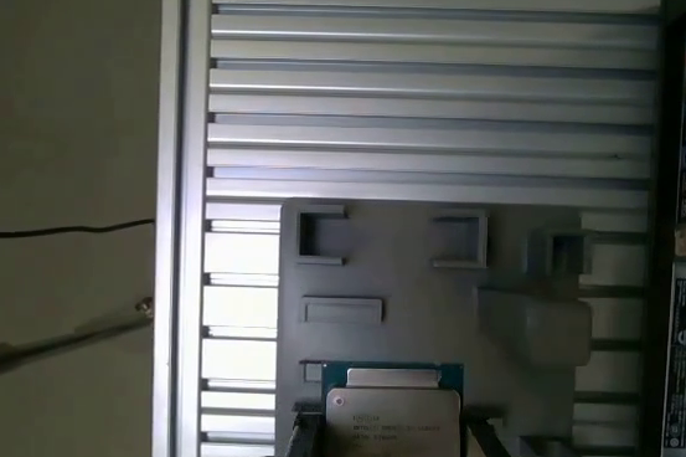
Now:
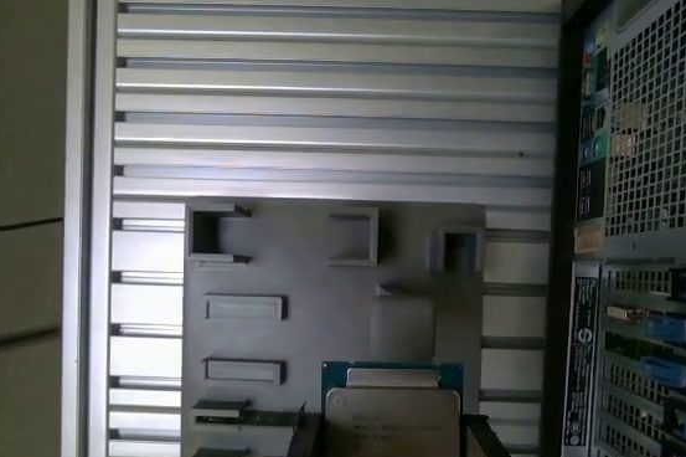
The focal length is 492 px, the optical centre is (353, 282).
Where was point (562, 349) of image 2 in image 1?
[662, 351]
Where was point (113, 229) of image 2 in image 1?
[205, 230]
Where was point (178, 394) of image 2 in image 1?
[271, 397]
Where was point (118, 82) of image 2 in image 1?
[212, 83]
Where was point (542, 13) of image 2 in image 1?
[639, 14]
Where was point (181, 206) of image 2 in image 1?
[276, 208]
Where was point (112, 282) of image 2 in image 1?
[204, 284]
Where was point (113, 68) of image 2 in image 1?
[206, 69]
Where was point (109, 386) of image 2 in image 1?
[201, 389]
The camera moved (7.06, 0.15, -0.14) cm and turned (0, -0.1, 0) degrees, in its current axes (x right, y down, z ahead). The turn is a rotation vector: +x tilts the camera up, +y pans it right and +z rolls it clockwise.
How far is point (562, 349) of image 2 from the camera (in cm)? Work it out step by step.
Match in image 1: (662, 351)
Lens distortion: small
With the camera's turn undone = (662, 351) rotated by (0, 0.1, 0) degrees = (663, 351)
Shift in x = 663 - 562 = 101 px
Pixels from centre = 663 - 353 = 310 px
Depth = (focal length * move right - pixels from centre * move ahead) / shift = (492 * 7.06 - 310 * (-0.14)) / 101 = (3473.52 - (-43.4)) / 101 = 3516.92 / 101 = 34.8 cm
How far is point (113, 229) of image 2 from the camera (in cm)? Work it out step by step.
Match in image 1: (205, 230)
Lens distortion: small
With the camera's turn undone = (205, 230) rotated by (0, 0.1, 0) degrees = (206, 230)
Shift in x = 206 - 113 = 93 px
Pixels from centre = 206 - 353 = -147 px
Depth = (focal length * move right - pixels from centre * move ahead) / shift = (492 * 7.06 - (-147) * (-0.14)) / 93 = (3473.52 - 20.58) / 93 = 3452.94 / 93 = 37.1 cm
